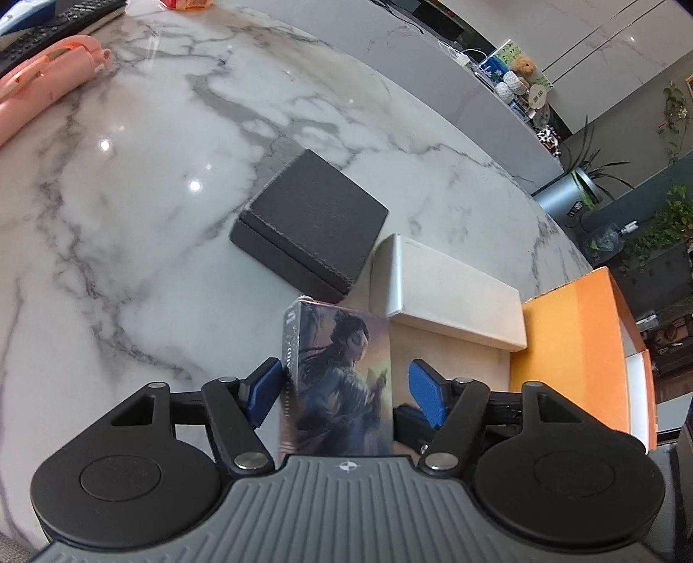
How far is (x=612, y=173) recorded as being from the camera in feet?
4.88

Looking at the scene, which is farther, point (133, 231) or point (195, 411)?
point (133, 231)

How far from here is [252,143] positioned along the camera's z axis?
215mm

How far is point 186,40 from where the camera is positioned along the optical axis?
222 mm

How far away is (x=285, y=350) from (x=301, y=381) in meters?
0.03

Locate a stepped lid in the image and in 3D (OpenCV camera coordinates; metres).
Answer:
(311, 221), at (-0.019, -0.037, 0.171)

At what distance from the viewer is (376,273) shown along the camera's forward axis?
0.712 feet

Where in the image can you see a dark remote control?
[52, 30]

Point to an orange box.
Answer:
[576, 346]

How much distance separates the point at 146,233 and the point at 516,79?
1846 mm

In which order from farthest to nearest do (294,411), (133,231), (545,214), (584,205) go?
(584,205), (545,214), (133,231), (294,411)

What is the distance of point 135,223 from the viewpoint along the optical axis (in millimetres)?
149

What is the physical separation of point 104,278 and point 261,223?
89 millimetres

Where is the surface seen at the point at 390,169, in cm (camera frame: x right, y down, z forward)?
(4.2, -11.4, 29.1)

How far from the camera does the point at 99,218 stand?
138 mm

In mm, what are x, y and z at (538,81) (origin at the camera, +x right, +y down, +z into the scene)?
(1073, -1167, 1293)

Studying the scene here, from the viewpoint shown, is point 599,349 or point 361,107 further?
point 361,107

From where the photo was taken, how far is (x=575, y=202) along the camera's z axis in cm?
143.0

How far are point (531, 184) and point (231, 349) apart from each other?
6.813 ft

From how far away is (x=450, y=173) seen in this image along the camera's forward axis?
358mm
